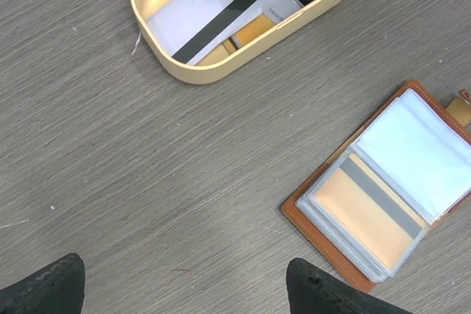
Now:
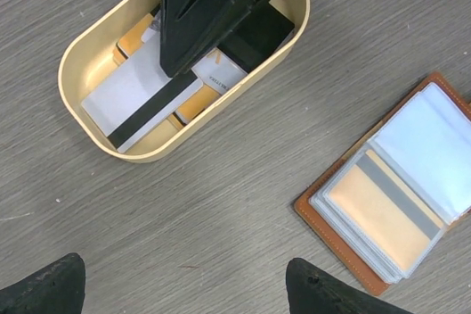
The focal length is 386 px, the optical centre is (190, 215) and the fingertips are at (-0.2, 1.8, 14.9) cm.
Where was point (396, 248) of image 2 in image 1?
[381, 248]
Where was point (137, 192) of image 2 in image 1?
[129, 198]
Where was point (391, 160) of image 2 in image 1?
[373, 163]
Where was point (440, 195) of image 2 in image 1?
[421, 196]
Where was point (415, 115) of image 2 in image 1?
[394, 120]
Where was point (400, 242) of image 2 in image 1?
[384, 241]
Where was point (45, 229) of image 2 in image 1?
[40, 236]
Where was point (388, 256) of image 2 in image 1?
[373, 255]
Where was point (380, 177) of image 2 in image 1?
[363, 180]
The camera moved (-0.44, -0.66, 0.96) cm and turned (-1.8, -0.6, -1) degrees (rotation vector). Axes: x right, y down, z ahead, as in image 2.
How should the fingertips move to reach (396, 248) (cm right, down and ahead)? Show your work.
Same point in image 1: (381, 248)
Lens distortion: small, but the parallax is too slight for a reliable depth
Depth ~ 29.5 cm
Right of the camera ~ 15.9 cm
Down from the camera ~ 2.5 cm
From the fingertips = (right, down, depth) - fingertips = (15.9, 2.5, 29.5) - (-0.2, 1.8, 14.9) = (16.1, 0.7, 14.6) cm
Is that point where the fingertips would close? no
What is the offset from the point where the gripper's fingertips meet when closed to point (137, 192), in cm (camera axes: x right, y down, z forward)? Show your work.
Same point in image 1: (129, 198)
Lens distortion: small
Without the rotation = (129, 198) rotated by (1.8, 0.6, 1) degrees = (133, 185)
Disparity in y = 185 - 192 = -7 px, too small to triangulate
Depth ~ 31.9 cm
Right of the camera = (x - centre x) * depth / focal length = (137 - 190) * 31.9 / 386 = -4.4 cm
Down from the camera = (y - centre y) * depth / focal length = (192 - 215) * 31.9 / 386 = -1.9 cm
From the fingertips = (right, down, depth) - fingertips = (-4.4, -1.9, 31.9) - (-0.2, 1.8, 14.9) = (-4.2, -3.7, 17.0) cm
Is that point where the fingertips would close? no
